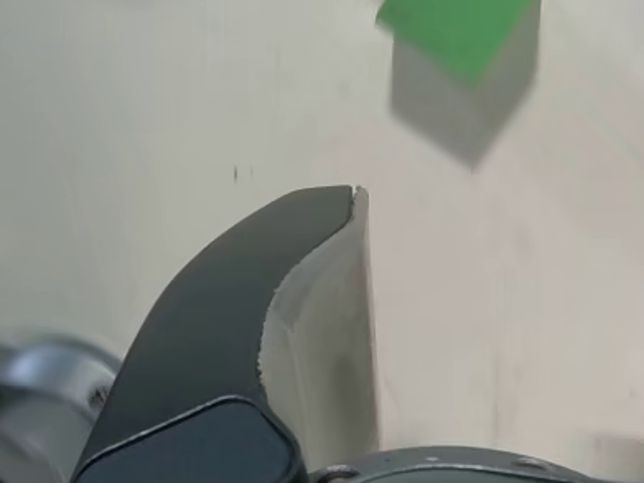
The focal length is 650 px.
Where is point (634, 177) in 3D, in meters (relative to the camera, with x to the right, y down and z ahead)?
(0.121, -0.025, 0.242)

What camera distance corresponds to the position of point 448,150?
0.856 feet

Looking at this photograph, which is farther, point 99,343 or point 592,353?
point 99,343

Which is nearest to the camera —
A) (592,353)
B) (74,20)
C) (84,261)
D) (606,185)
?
(606,185)

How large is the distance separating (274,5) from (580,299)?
0.175 m

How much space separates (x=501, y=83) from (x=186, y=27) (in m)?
0.134

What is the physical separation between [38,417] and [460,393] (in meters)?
0.216

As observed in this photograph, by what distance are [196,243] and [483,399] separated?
0.153 m

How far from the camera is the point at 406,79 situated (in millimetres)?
258

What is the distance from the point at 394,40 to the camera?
0.835ft

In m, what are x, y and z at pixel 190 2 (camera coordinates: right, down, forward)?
(-0.055, -0.100, 0.275)

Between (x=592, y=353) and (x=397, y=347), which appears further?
(x=397, y=347)

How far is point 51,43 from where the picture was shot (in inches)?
11.83

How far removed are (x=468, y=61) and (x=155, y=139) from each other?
0.505 ft

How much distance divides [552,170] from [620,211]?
0.102 feet

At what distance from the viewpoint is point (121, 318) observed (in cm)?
33.9

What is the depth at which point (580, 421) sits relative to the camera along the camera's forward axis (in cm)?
27.9

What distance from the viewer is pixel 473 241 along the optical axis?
27.0 centimetres

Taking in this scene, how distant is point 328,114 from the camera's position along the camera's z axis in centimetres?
27.2

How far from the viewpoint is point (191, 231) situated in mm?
310

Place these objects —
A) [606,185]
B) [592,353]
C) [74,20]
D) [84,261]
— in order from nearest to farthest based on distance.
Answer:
1. [606,185]
2. [592,353]
3. [74,20]
4. [84,261]

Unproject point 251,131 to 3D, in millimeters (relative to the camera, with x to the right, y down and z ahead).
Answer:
(-31, -48, 285)

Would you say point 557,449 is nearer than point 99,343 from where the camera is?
Yes
